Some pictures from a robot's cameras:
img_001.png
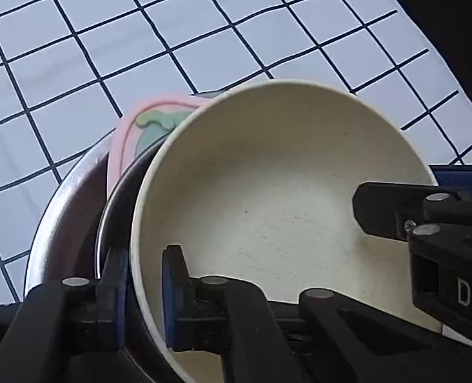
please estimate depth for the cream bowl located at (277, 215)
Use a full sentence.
The cream bowl located at (277, 215) is at a depth of 19.1 centimetres.

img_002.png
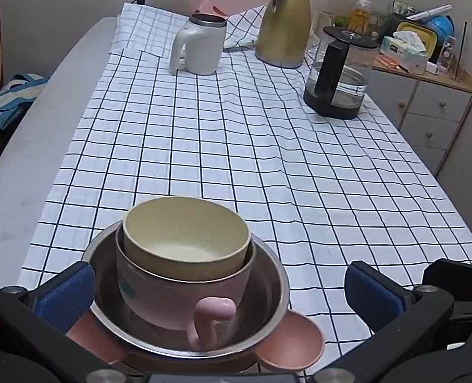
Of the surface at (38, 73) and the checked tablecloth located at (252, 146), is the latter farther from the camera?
no

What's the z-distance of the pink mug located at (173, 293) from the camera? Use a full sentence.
From the viewpoint of this photo, the pink mug located at (173, 293) is 28.5 centimetres away.

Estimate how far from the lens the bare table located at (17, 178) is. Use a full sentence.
The distance between the lens and the bare table located at (17, 178) is 49.7 centimetres.

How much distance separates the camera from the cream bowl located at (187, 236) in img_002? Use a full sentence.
The cream bowl located at (187, 236) in img_002 appears at a camera distance of 33.4 centimetres.

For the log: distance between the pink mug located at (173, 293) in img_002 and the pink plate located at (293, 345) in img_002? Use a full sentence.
Measured point to point, the pink mug located at (173, 293) in img_002 and the pink plate located at (293, 345) in img_002 are 12.8 centimetres apart.

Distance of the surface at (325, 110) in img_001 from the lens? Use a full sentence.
Looking through the camera, the surface at (325, 110) in img_001 is about 17.8 centimetres away.

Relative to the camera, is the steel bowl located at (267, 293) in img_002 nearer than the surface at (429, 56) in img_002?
yes

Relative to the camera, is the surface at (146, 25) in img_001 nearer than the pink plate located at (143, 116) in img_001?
no

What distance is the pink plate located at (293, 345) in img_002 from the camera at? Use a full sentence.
The depth of the pink plate located at (293, 345) in img_002 is 33.4 centimetres.

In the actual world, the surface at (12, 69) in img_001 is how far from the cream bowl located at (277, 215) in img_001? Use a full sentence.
The cream bowl located at (277, 215) in img_001 lies at a distance from the surface at (12, 69) in img_001 of about 18.2 centimetres.

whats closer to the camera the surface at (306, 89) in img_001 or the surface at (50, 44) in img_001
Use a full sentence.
Comparing how far the surface at (306, 89) in img_001 and the surface at (50, 44) in img_001 are from the camera, the nearer is the surface at (306, 89) in img_001.

